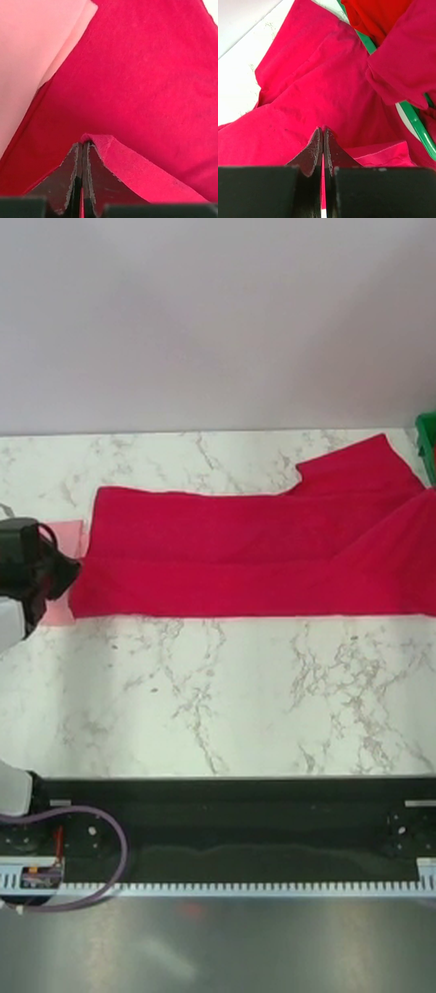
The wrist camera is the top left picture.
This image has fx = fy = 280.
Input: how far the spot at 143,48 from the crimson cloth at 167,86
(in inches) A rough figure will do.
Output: 2 in
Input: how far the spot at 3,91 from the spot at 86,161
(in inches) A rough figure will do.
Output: 3 in
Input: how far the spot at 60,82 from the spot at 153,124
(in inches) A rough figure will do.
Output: 5 in
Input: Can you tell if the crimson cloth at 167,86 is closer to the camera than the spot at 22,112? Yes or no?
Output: no
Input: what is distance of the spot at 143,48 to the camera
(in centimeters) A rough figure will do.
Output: 27 cm
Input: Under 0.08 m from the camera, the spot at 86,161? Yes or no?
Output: no
